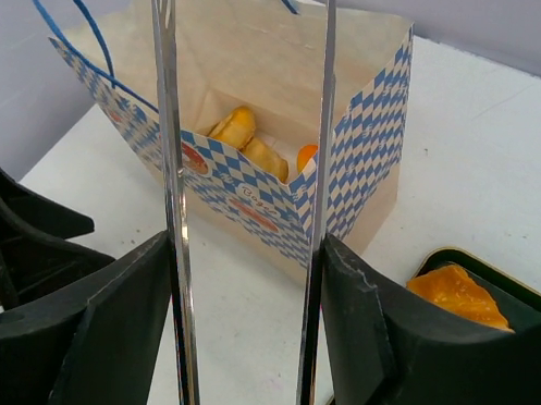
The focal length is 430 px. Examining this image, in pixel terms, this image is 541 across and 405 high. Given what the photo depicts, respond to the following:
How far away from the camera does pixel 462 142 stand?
0.543m

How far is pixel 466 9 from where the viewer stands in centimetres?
55.9

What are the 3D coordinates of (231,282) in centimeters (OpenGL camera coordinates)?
(-4.9, -9.9, -53.0)

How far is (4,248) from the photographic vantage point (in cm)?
28.6

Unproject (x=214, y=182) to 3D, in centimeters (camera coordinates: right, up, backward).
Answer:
(-4.4, 1.6, -33.4)

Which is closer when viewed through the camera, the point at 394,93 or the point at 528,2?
the point at 394,93

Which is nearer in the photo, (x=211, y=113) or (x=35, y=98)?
(x=211, y=113)

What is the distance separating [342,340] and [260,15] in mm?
338

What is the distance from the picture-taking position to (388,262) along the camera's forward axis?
49.8 centimetres

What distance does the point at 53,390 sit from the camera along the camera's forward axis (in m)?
0.066

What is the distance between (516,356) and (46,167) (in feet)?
2.486

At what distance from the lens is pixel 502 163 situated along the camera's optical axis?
51.9cm

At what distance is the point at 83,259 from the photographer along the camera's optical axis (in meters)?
0.325

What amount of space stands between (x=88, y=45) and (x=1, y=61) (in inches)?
13.84

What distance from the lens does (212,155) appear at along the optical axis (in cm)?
29.4

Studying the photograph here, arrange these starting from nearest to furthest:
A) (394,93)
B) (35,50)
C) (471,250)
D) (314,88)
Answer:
(394,93)
(314,88)
(471,250)
(35,50)

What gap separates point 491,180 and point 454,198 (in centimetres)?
5.0

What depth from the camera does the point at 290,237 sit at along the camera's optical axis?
13.83 inches

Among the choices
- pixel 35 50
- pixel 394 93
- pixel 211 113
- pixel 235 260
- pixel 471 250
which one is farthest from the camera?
pixel 35 50

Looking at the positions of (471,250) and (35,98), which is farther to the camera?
(35,98)

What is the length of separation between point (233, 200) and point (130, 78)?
0.577ft

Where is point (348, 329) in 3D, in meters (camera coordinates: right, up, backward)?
(0.018, -0.030, -0.100)

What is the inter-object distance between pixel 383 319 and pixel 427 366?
0.94 inches
